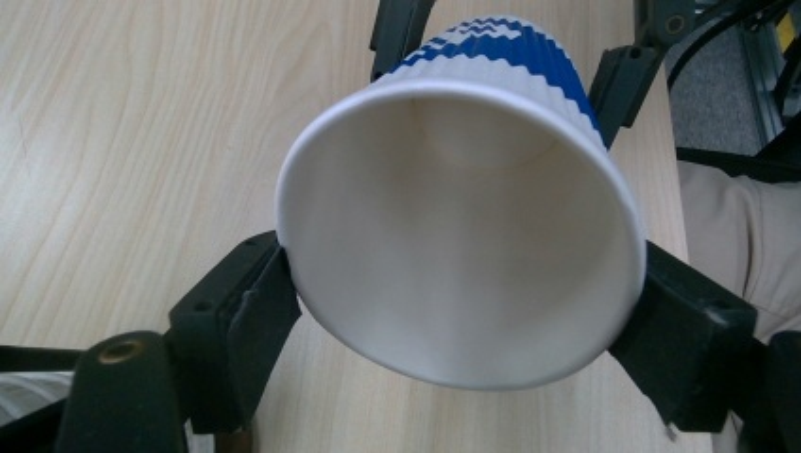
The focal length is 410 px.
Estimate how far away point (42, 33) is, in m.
0.281
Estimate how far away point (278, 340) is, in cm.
8.6
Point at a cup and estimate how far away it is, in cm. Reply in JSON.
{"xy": [460, 229], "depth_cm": 12.3}
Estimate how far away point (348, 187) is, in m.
0.099
